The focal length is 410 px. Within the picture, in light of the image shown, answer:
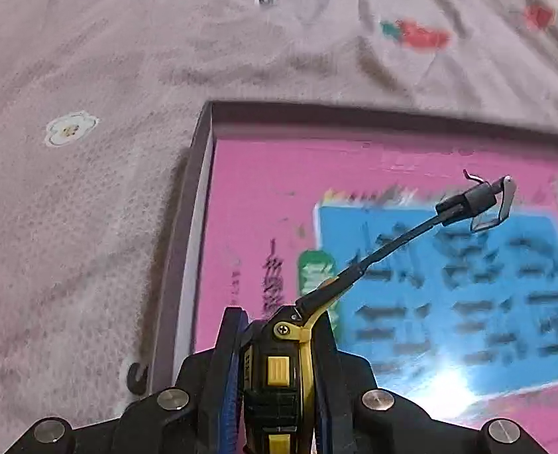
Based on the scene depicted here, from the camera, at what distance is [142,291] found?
0.187m

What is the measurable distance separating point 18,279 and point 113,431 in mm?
144

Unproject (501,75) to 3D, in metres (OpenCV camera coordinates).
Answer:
(0.210, -0.141, 0.326)

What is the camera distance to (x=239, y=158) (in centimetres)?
23.8

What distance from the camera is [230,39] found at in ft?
1.001

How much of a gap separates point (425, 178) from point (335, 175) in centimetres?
5.8

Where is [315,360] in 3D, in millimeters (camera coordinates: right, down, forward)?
(9, 32, 94)

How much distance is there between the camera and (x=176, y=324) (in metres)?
0.163

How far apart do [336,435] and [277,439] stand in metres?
0.021

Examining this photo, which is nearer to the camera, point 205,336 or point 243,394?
point 243,394

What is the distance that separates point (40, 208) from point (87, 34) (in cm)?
18.6

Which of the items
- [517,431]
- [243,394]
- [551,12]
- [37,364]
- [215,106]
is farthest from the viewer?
[551,12]

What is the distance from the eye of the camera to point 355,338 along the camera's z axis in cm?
18.0

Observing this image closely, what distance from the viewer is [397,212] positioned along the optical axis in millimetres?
226

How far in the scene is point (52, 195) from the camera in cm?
20.8

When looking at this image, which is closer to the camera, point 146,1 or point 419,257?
point 419,257

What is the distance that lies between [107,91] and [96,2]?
0.153 metres

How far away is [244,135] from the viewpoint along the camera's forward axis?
0.245 meters

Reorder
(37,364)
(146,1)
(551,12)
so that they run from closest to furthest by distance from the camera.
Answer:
1. (37,364)
2. (146,1)
3. (551,12)

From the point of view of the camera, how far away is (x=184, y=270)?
7.06 inches

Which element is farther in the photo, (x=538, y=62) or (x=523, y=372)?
(x=538, y=62)

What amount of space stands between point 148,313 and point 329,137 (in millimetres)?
150

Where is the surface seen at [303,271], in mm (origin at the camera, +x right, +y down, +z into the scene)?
(12, 22, 200)
